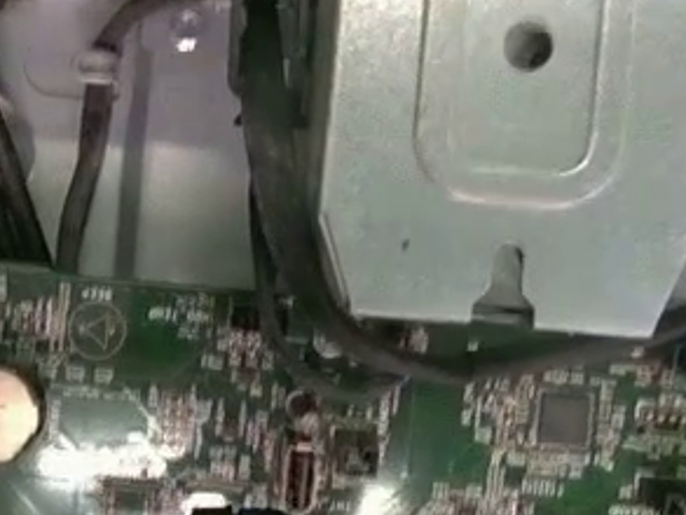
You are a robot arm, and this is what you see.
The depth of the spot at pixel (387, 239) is 120 mm.
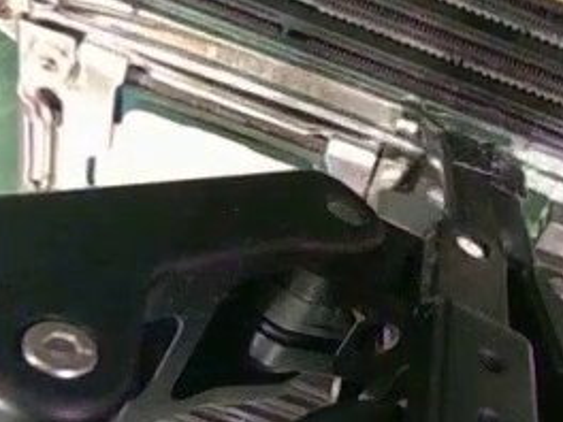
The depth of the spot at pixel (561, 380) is 100 mm.
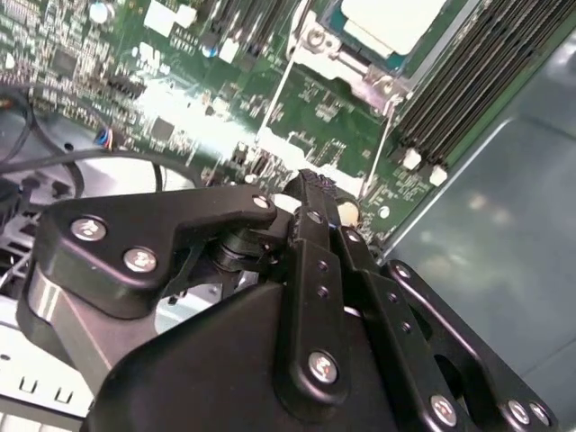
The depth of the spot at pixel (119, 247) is 68 mm.
